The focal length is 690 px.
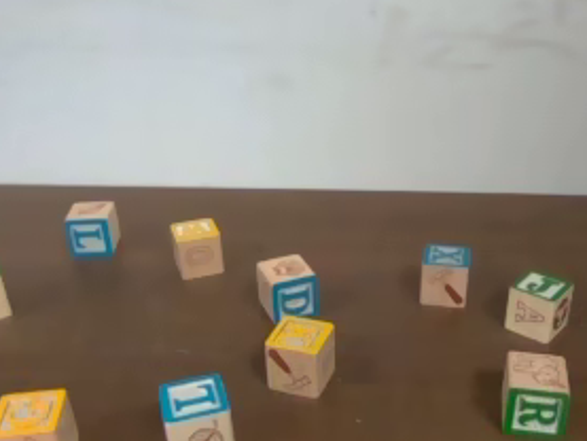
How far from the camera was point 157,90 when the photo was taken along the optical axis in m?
0.62

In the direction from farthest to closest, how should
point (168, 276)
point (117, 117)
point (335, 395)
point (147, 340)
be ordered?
1. point (117, 117)
2. point (168, 276)
3. point (147, 340)
4. point (335, 395)

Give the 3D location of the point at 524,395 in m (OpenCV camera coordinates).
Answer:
(0.115, 0.087, 0.326)

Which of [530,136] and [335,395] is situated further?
[530,136]

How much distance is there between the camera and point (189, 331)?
0.44m

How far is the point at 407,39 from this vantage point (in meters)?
0.57

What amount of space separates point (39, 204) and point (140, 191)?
86mm

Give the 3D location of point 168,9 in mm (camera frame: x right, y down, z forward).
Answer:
(-99, -170, 586)

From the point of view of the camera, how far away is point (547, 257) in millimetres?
507

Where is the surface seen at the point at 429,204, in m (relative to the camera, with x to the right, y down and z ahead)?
(0.122, -0.014, 0.605)

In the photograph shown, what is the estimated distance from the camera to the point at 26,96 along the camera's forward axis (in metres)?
0.63

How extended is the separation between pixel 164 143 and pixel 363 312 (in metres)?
0.28

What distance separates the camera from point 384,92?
59.2cm

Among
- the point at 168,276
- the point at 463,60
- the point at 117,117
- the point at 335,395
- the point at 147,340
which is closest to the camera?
the point at 335,395

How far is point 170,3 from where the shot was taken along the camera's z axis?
58.3 cm

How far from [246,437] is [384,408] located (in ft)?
0.25

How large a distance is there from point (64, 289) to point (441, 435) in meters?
0.29

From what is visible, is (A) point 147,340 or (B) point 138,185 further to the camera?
(B) point 138,185

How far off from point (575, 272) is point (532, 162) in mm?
149

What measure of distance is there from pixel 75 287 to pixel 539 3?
0.42 meters

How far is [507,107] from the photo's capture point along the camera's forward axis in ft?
1.92

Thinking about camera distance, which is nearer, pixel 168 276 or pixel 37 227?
pixel 168 276

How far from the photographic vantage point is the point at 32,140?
2.132 ft
